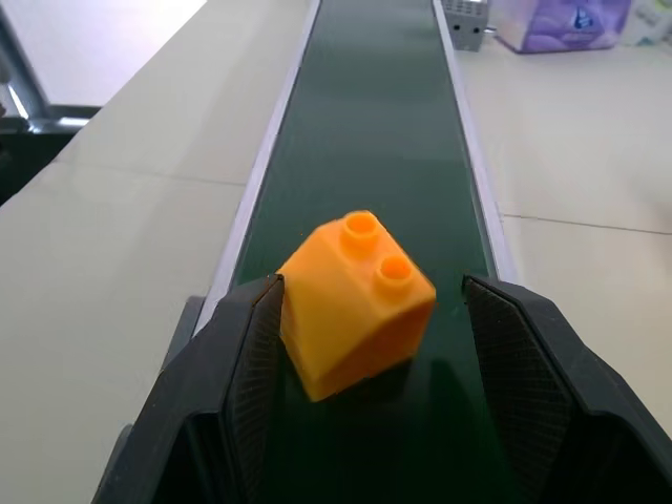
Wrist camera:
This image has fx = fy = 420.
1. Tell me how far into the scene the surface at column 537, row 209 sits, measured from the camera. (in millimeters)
Roughly 267 millimeters.
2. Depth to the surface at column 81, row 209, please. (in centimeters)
Roughly 24.9 centimeters.
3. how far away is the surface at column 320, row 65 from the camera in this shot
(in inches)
Roughly 8.9 inches.
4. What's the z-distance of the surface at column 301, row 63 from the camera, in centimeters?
Roughly 22.8 centimeters.
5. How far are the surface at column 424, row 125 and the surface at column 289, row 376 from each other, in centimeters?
Roughly 13.3 centimeters.
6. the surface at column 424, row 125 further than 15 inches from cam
No.
